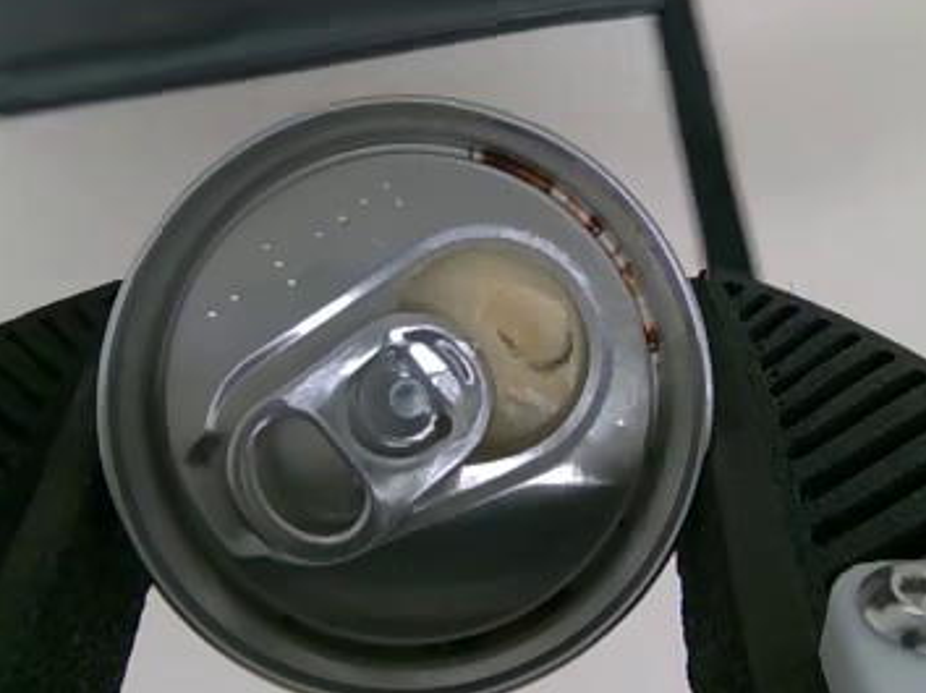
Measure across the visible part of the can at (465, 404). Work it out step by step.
True size ≈ 5.4 cm
Edges: (100, 404), (710, 404)
Apparent size = 710 - 100 = 610 px
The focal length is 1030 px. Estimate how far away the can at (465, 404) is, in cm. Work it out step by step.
Depth = focal length · true size / apparent size = 1030 · 5.4 / 610 = 9.1 cm
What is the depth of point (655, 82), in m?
0.41
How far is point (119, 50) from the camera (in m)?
0.41
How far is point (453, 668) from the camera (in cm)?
8.9
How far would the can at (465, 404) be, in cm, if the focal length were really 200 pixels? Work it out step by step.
Depth = focal length · true size / apparent size = 200 · 5.4 / 610 = 1.8 cm
